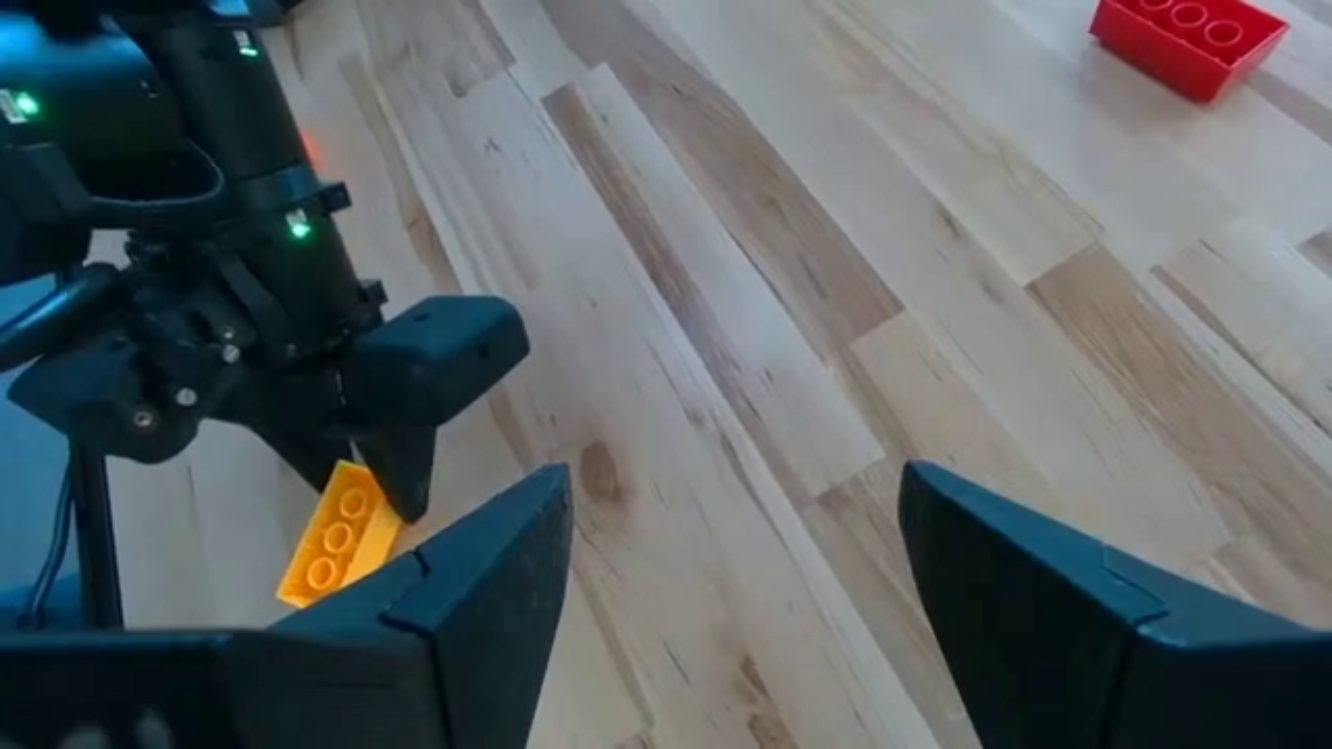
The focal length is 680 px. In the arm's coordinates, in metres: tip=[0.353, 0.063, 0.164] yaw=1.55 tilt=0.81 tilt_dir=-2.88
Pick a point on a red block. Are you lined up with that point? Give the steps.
Red block: pixel (1195, 42)
Where the gripper would land if lowered straight down: (831, 596)
Offset right in the picture ≈ 0.173 m
Offset up in the picture ≈ 0.218 m
Picture right, in the arm's axes = (cos(yaw), sin(yaw)) = (cos(1.55), sin(1.55)) = (0.021, 1.000)
Picture up, in the arm's axes = (-sin(yaw), cos(yaw)) = (-1.000, 0.021)
Move = offset right · picture right + offset up · picture up = 0.173 · (0.021, 1.000) + 0.218 · (-1.000, 0.021) = (-0.214, 0.178) m
New position = tip + move = (0.353, 0.063) + (-0.214, 0.178) = (0.139, 0.241) m
Distance to move = √((-0.214)² + 0.178²) = 0.278 m
Lined up (within 0.02 m)? 0.278 ≥ 0.02, so no
